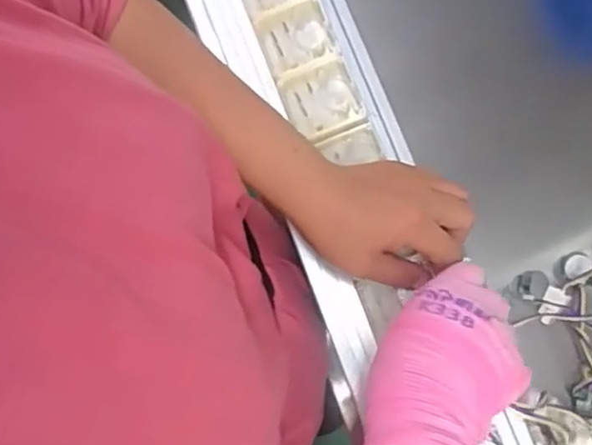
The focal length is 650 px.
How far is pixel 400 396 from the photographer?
32.2 cm

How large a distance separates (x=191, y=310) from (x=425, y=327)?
127mm

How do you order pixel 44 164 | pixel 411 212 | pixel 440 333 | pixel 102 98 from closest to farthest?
pixel 44 164
pixel 102 98
pixel 440 333
pixel 411 212

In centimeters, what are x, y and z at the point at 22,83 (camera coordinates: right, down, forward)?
(-10.7, -5.5, 26.9)

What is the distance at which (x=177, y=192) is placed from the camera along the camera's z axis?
0.32 metres

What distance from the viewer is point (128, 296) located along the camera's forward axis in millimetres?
278

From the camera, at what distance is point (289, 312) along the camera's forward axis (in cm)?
44.8

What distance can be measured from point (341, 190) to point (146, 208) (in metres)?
0.14

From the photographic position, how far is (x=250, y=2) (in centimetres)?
48.8

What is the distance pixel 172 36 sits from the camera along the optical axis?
424mm

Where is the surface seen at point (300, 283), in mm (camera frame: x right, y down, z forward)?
(4, 44, 474)

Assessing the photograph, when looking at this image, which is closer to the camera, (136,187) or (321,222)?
(136,187)

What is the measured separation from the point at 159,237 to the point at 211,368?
0.06m

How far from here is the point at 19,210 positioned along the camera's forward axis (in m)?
0.25

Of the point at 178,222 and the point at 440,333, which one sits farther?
the point at 440,333

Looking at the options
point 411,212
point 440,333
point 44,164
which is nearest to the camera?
point 44,164

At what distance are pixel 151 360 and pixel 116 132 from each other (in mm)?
101

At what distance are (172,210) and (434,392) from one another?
0.16 meters

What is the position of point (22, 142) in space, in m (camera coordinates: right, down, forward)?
(-0.105, -0.031, 0.264)

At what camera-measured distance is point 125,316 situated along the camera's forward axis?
274 mm

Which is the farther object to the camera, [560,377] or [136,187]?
[560,377]

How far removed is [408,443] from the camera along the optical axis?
307mm
